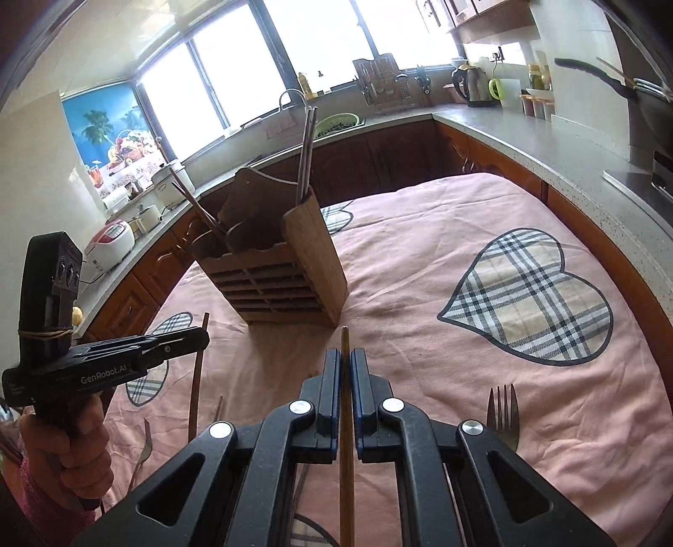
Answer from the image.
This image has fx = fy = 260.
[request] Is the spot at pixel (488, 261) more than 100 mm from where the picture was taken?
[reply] yes
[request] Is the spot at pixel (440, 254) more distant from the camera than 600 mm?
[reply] no
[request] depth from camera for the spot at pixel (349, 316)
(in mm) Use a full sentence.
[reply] Looking through the camera, the spot at pixel (349, 316) is about 276 mm away.
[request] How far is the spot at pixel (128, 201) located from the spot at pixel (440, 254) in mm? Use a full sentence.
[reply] The 3D distance between the spot at pixel (128, 201) and the spot at pixel (440, 254) comes to 1897 mm.
